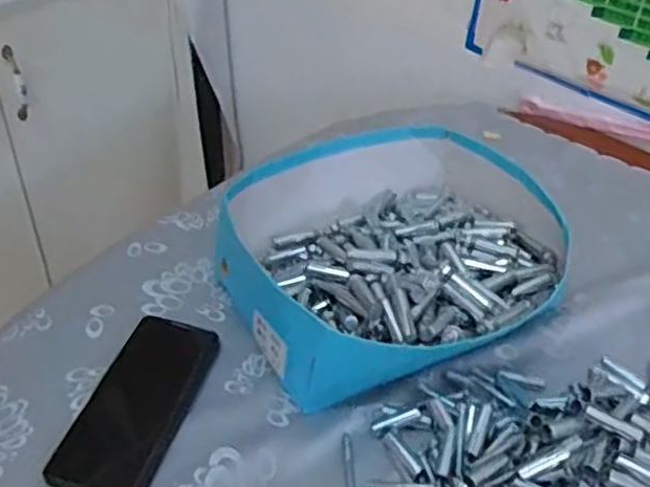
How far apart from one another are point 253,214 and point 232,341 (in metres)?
0.129

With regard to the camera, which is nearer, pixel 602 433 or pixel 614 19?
pixel 602 433

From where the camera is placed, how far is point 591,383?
601 mm

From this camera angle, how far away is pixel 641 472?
0.521 metres

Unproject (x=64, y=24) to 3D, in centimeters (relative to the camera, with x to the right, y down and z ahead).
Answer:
(-44.4, -37.3, 115.6)

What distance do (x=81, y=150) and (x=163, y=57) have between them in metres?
0.237

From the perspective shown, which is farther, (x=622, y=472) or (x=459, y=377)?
(x=459, y=377)

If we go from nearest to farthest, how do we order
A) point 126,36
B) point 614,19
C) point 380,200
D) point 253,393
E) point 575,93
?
point 253,393 < point 380,200 < point 614,19 < point 575,93 < point 126,36

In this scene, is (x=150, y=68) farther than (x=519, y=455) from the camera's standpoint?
Yes

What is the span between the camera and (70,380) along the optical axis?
1.964 ft

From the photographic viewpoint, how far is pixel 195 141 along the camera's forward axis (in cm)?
142.3

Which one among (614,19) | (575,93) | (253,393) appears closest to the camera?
(253,393)

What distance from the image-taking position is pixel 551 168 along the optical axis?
851 millimetres

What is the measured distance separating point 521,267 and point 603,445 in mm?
173

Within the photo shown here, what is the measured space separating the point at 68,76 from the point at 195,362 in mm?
795

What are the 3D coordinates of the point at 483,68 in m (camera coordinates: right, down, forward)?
(0.223, -0.248, 0.989)

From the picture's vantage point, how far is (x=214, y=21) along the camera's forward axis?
131.1 centimetres

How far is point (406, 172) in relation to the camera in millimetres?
760

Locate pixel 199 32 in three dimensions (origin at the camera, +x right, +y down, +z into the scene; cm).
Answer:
(-24.0, -40.4, 131.3)

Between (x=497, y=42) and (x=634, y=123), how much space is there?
20.7 centimetres

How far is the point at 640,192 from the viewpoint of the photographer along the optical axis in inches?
32.54

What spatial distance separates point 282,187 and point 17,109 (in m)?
0.696

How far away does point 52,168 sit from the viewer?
1.301 meters
